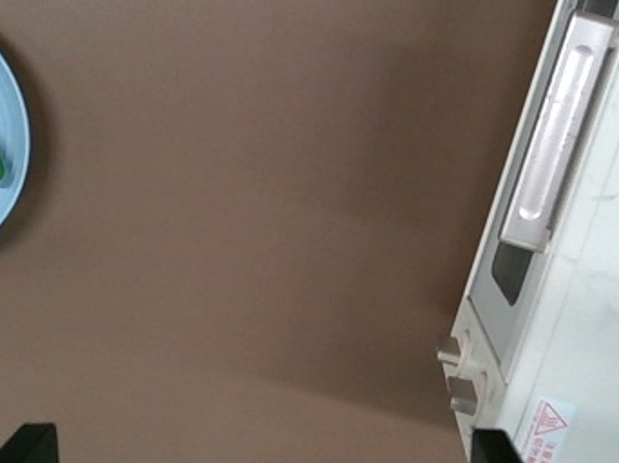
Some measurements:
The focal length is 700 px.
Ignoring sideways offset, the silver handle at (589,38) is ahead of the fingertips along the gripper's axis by 23.9 cm.
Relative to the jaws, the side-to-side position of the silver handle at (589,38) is 15.4 cm right.
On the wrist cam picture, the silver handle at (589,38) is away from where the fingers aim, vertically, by 10.6 cm up.
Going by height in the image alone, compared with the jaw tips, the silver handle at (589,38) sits higher.
